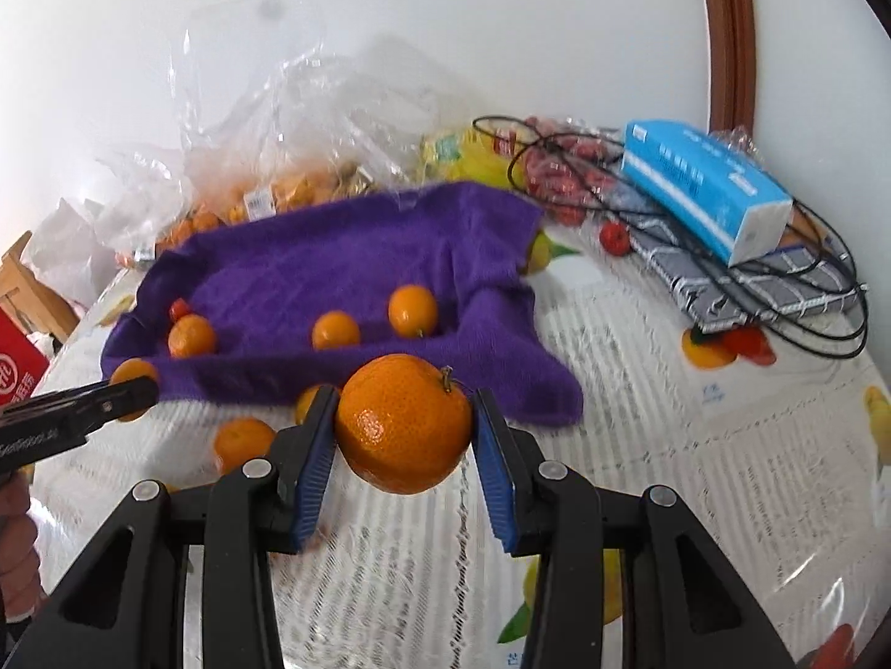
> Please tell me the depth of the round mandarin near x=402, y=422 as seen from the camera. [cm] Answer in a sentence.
The camera is separated from the round mandarin near x=402, y=422 by 9.9 centimeters.
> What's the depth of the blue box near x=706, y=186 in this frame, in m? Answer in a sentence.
The distance from the camera to the blue box near x=706, y=186 is 0.211 meters.
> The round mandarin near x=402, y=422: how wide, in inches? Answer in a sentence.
To grasp the round mandarin near x=402, y=422, the gripper must open about 1.5 inches.
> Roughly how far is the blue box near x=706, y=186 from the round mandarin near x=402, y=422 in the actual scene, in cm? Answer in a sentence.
A string stretched from the blue box near x=706, y=186 to the round mandarin near x=402, y=422 would measure 28.2 centimeters.
